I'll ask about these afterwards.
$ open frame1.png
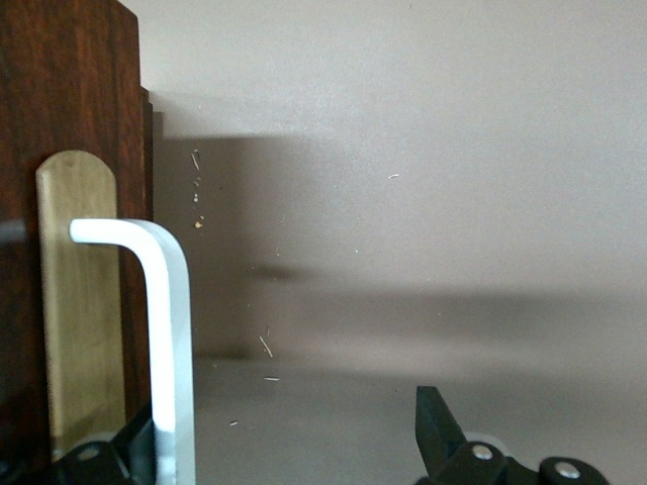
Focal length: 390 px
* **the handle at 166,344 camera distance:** 11.6 cm.
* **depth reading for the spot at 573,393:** 25.6 cm.
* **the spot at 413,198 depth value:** 25.9 cm.
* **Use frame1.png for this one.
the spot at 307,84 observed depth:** 26.2 cm.
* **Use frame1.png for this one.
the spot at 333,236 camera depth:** 27.0 cm.
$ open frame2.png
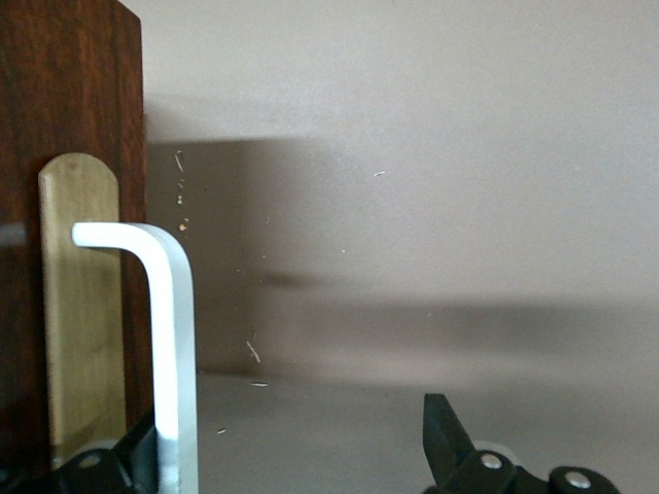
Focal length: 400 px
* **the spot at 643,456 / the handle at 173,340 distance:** 29.2 cm.
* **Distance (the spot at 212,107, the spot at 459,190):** 17.4 cm.
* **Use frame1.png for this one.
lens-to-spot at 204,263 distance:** 28.6 cm.
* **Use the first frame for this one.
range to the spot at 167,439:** 12.0 cm.
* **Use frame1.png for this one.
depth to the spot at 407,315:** 26.8 cm.
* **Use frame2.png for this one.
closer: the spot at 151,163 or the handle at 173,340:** The handle at 173,340.
